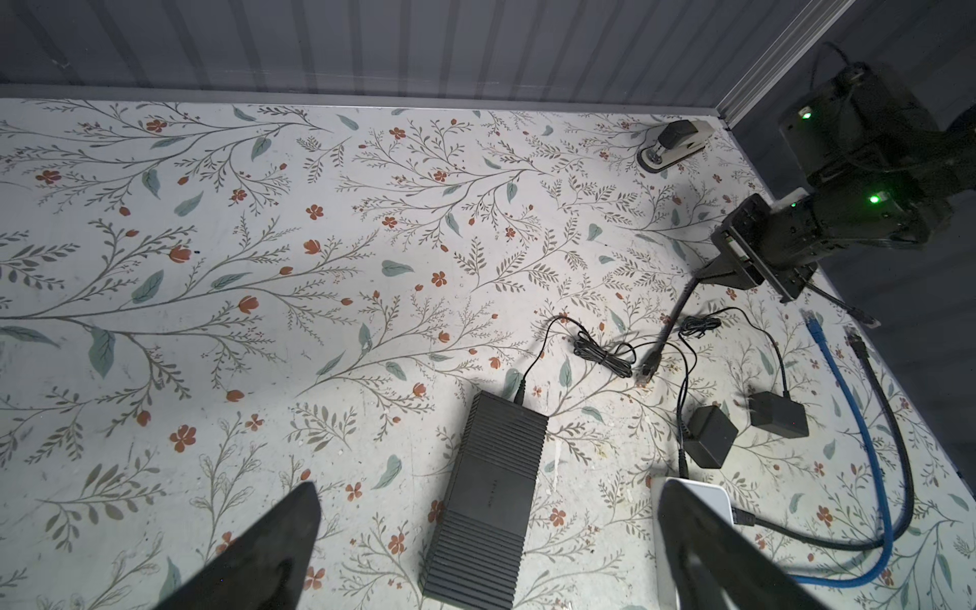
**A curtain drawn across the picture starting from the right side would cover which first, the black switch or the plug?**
the plug

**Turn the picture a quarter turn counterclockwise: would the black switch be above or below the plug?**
below

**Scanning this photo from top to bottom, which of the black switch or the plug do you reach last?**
the black switch

